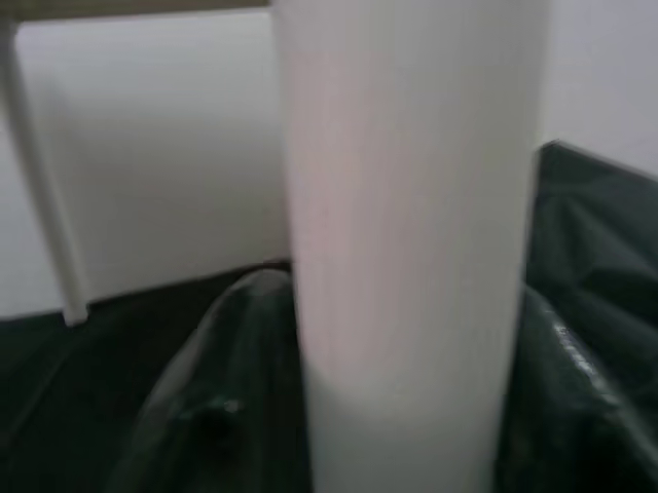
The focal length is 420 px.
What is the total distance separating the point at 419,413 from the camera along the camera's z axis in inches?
2.36

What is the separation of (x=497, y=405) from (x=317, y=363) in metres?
0.029

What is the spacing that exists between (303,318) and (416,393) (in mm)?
20

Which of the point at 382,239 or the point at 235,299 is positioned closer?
the point at 382,239

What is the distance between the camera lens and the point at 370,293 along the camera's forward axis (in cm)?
5.5

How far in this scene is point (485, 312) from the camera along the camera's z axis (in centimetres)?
5.7

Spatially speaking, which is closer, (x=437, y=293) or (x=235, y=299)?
(x=437, y=293)

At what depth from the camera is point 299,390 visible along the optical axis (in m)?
0.062

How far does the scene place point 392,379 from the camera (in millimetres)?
57

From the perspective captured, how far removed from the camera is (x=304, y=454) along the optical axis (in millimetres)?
65

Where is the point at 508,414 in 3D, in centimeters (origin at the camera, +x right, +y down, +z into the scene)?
(2.8, 2.7, 6.4)

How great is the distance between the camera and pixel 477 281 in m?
0.056

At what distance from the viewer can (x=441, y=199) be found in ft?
0.180

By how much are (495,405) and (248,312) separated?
4.0 centimetres

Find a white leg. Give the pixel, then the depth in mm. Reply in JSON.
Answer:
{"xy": [411, 236], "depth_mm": 54}

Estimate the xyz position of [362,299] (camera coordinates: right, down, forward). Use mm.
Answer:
(4, 8, 56)
